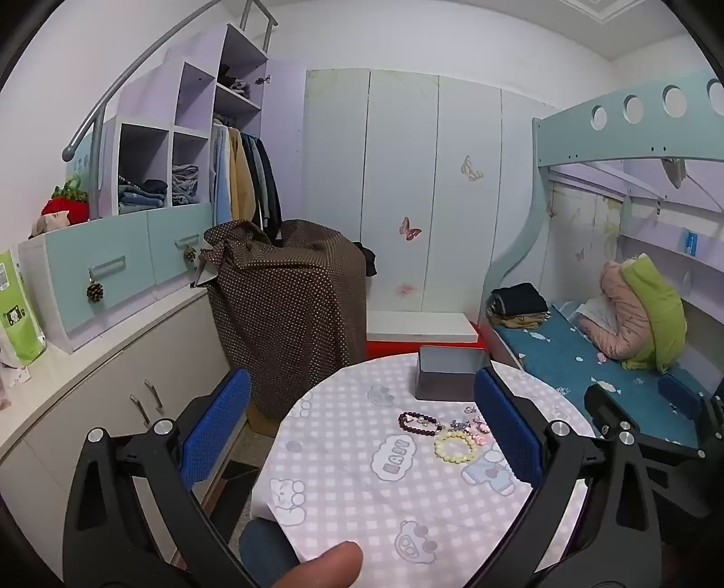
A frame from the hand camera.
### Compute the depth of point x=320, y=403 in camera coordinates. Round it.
0.5 metres

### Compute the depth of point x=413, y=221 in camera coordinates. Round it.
1.5 metres

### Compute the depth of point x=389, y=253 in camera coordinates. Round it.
1.6 metres

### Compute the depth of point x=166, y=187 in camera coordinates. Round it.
0.7 metres

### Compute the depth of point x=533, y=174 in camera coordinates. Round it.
1.3 metres

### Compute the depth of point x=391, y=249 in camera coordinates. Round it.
1.6 metres

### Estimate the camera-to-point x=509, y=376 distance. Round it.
0.5 metres

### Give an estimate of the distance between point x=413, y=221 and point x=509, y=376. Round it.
1.1 metres

